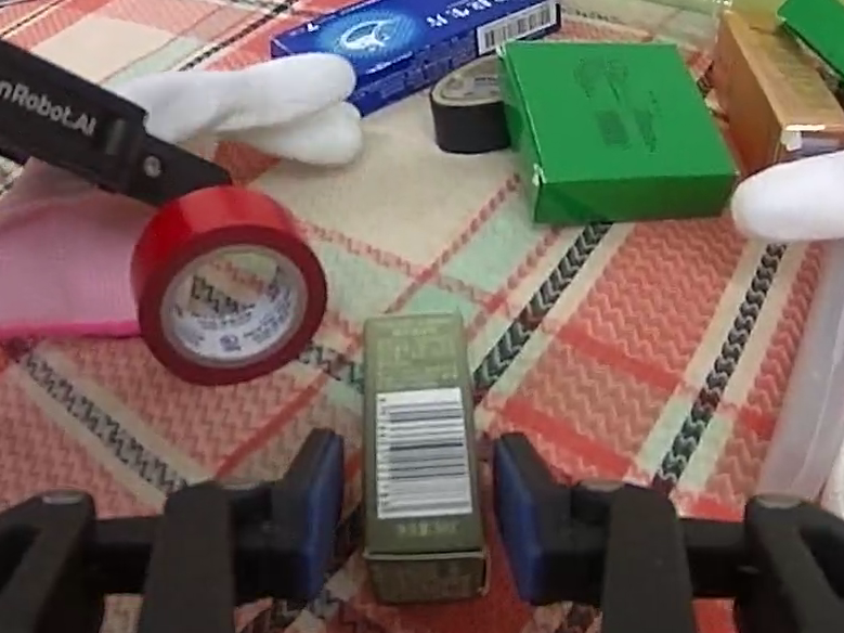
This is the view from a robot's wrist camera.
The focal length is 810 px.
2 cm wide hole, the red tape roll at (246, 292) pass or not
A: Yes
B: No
B
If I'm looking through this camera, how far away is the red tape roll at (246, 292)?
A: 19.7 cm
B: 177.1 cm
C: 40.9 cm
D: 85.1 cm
A
